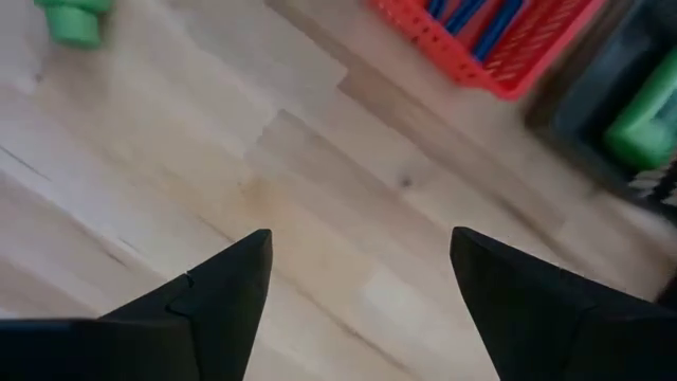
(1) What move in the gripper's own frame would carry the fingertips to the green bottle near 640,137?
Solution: 17.8 centimetres to the right, 1.1 centimetres up and 11.5 centimetres forward
